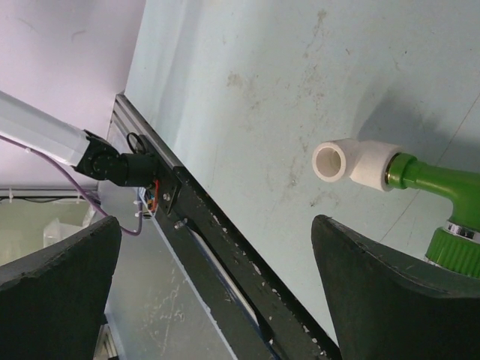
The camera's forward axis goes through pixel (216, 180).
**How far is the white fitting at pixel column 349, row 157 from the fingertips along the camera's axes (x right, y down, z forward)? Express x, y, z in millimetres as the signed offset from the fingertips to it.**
[106, -36, 104]

